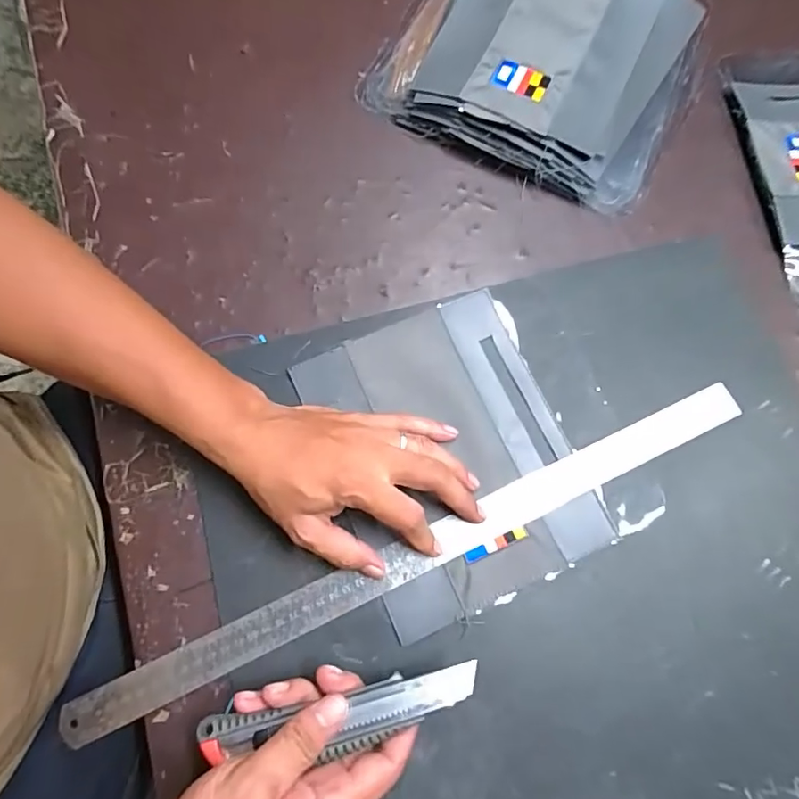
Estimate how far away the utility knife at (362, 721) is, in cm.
30.4
